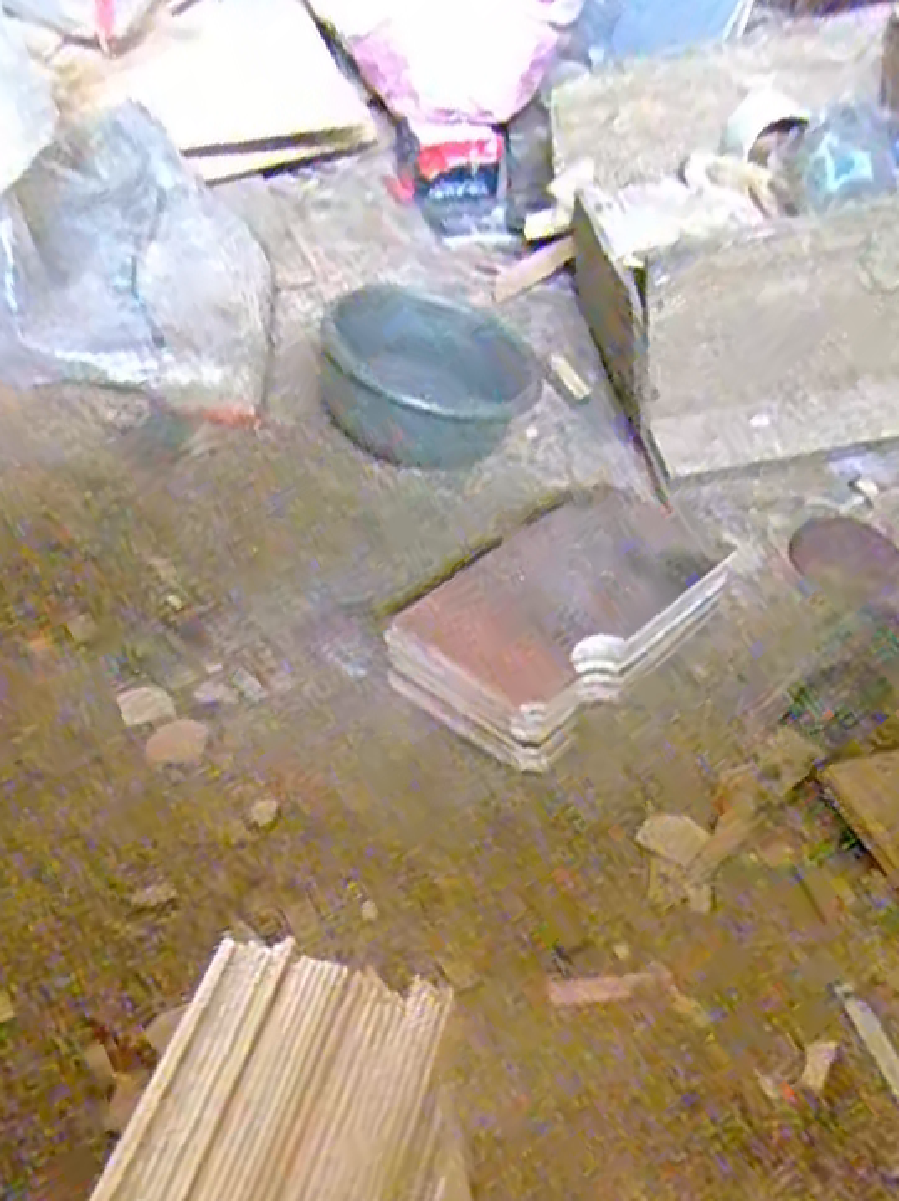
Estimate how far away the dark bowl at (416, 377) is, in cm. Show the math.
Edge pixels: (319, 377), (541, 377)
Actual span ≈ 21.0 cm
Span in pixels = 541 - 319 = 222 px
Focal length ≈ 1080 px
Depth = focal length · actual span / span in pixels = 1080 · 21.0 / 222 = 102.2 cm
